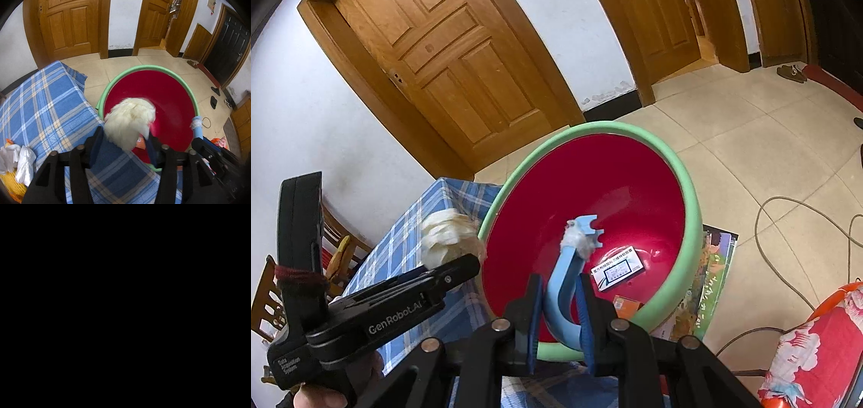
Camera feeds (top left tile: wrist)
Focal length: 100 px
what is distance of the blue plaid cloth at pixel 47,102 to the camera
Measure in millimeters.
Looks like 146 millimeters.
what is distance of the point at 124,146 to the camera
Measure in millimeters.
Looks like 113 millimeters.
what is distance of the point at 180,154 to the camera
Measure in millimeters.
Looks like 67 millimeters.
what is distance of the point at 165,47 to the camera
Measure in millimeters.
Looks like 1669 millimeters.
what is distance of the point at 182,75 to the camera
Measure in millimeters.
Looks like 1201 millimeters.
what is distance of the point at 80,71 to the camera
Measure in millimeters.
Looks like 997 millimeters.
